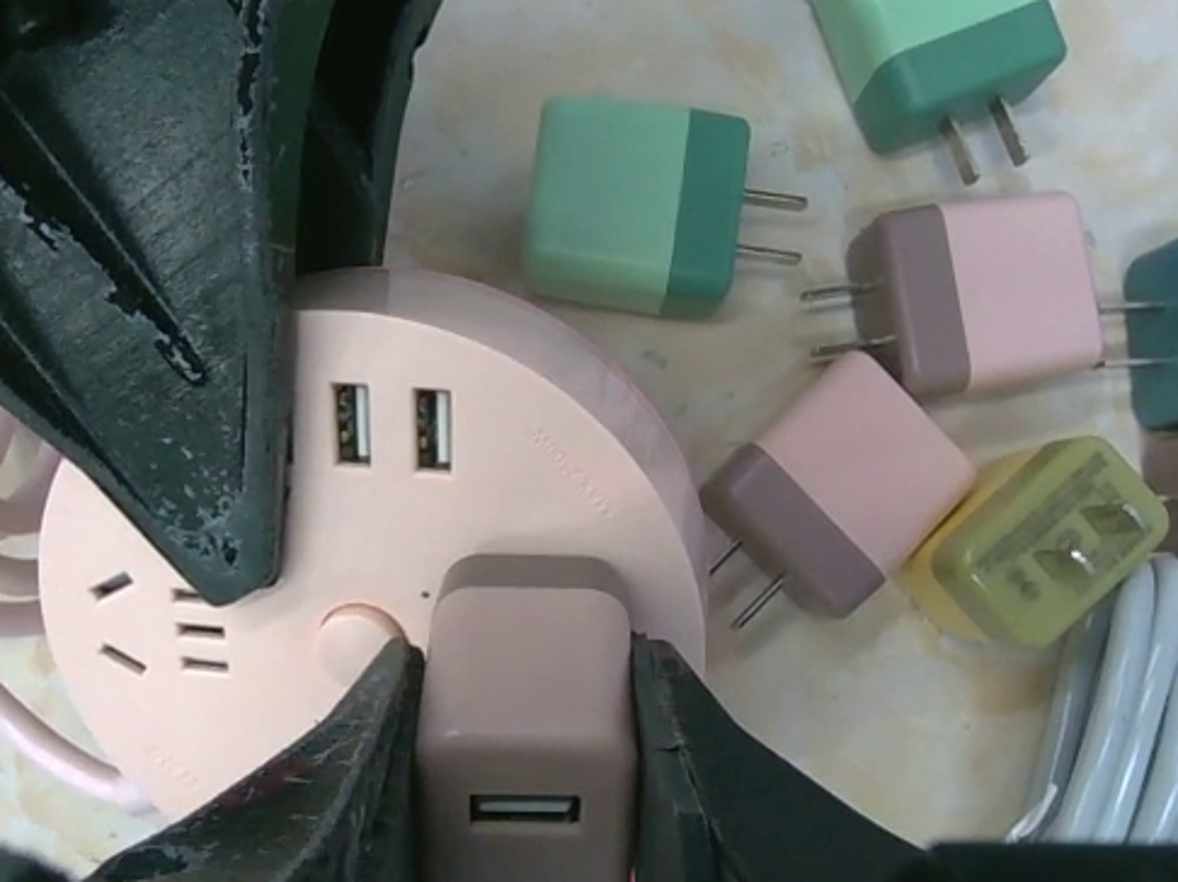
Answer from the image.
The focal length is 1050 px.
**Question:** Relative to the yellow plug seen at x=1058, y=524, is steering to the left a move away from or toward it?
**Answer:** Away from.

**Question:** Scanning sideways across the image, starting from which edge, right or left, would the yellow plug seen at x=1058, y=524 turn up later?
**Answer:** Left.

